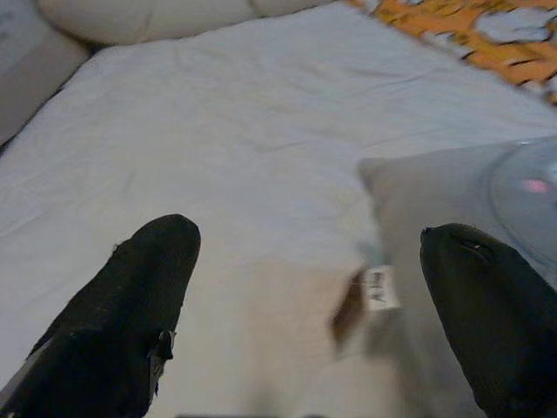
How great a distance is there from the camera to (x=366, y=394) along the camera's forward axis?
22.5 cm

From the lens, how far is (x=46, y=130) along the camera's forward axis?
60.6cm

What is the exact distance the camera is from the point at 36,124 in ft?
2.065

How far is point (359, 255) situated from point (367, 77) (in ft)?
1.245

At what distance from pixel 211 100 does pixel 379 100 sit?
0.274m

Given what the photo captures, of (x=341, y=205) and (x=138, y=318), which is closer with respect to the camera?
(x=138, y=318)

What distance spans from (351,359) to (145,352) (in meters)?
0.204

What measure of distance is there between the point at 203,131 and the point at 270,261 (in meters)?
0.283

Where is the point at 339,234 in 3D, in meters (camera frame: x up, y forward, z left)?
(-0.021, 0.331, -0.055)

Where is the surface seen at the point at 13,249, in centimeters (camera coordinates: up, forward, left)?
(-4.0, 38.5, 28.9)

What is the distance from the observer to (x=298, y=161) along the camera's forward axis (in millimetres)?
433

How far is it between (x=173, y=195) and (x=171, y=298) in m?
0.354

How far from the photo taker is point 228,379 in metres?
0.247

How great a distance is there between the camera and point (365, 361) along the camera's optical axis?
0.240 m

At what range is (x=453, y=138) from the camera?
0.422 meters

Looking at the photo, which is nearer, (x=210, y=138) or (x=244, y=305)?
(x=244, y=305)

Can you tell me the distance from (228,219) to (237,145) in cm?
14.7

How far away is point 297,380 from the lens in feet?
0.783

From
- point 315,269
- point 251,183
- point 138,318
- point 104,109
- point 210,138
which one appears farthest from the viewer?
point 104,109

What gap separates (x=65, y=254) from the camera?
366 millimetres

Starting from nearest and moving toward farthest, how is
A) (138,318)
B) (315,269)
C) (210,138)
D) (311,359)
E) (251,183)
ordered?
1. (138,318)
2. (311,359)
3. (315,269)
4. (251,183)
5. (210,138)

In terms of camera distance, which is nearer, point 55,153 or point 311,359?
point 311,359

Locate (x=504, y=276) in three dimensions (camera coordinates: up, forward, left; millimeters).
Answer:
(-13, 72, -45)
